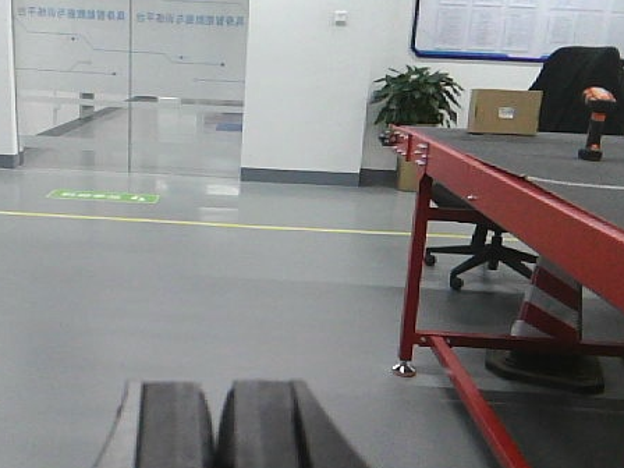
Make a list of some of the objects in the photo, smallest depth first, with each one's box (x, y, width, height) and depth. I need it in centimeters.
- red and white traffic cone: [486, 258, 117, 135], 224.8 cm
- cardboard box: [467, 89, 75, 46], 235.3 cm

